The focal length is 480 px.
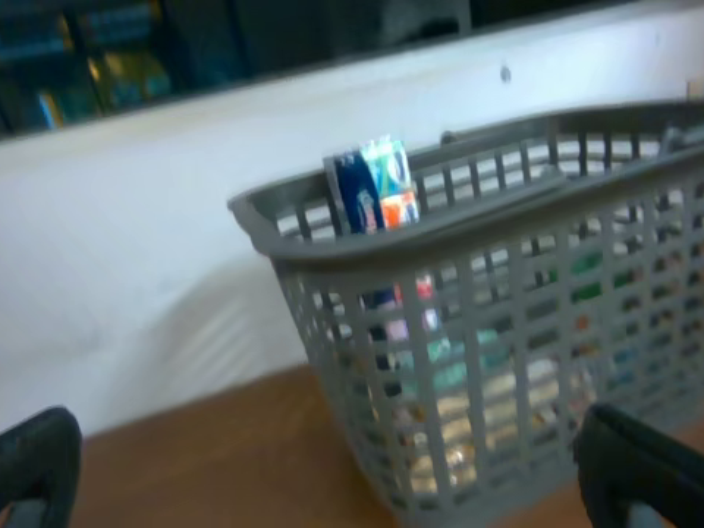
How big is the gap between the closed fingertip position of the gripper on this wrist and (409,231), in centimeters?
16.1

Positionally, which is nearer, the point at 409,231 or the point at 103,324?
the point at 409,231

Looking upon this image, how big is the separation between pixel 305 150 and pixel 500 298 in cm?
39.8

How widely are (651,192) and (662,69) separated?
23.77 inches

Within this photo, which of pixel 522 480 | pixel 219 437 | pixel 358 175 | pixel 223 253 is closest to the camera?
pixel 522 480

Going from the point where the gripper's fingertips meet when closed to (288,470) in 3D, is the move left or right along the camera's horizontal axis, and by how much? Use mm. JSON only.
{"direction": "left", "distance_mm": 65}

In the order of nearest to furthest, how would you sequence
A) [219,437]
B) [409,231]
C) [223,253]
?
[409,231] < [219,437] < [223,253]

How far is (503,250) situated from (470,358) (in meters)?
0.073

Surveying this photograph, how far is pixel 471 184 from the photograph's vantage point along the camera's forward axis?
569mm

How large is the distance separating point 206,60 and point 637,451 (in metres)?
0.669

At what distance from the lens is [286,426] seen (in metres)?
0.568

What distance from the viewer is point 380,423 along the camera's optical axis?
32.2 cm

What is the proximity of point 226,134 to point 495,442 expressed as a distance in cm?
46.3

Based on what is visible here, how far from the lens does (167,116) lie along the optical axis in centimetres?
57.0

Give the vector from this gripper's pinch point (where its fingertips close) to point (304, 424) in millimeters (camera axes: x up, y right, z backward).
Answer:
(-157, -55, -469)

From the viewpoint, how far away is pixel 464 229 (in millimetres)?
256

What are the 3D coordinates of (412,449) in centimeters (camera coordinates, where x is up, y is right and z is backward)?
(-12.8, 4.2, -32.8)

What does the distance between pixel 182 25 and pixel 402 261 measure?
527mm

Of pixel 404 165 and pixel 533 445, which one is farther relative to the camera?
pixel 404 165

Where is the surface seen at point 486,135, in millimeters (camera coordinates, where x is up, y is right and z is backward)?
(152, 159, -566)

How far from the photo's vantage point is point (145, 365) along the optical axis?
0.635 m

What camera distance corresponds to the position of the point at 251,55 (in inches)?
25.10

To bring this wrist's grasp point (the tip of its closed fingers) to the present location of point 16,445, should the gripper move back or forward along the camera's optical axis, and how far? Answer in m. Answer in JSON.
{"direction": "back", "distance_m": 0.025}

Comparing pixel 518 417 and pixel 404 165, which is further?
pixel 404 165

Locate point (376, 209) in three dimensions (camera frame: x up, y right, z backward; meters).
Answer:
(0.054, 0.024, -0.473)

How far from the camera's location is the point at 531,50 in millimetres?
684

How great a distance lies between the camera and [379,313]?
27.1cm
